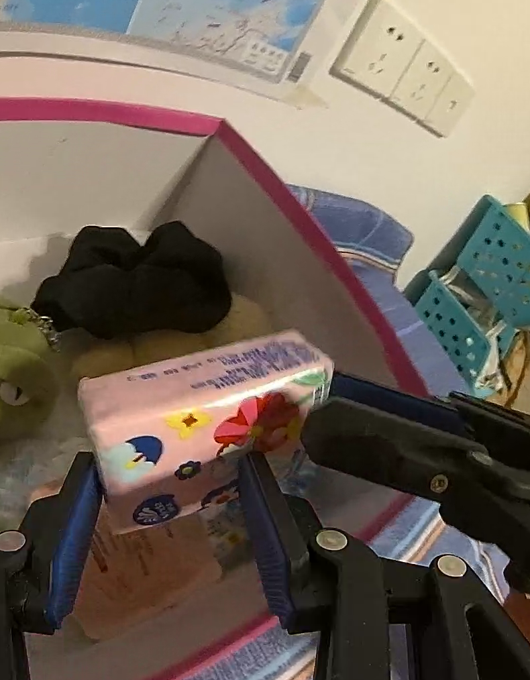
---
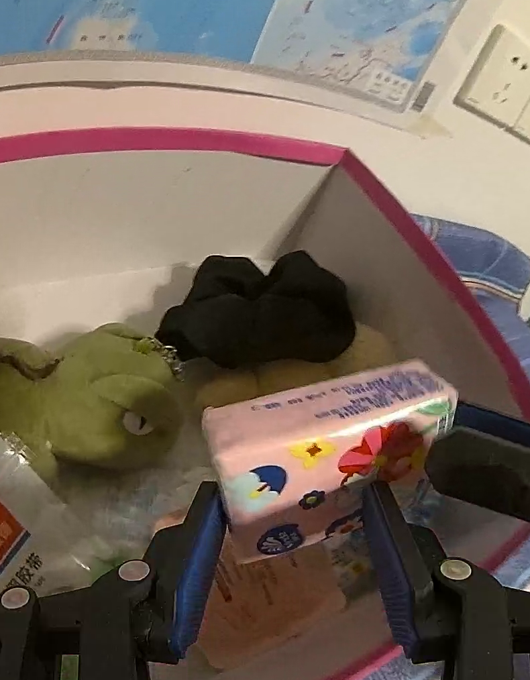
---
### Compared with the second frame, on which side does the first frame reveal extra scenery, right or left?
right

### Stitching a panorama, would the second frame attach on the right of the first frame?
no

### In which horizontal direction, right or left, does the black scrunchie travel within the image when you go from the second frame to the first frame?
left

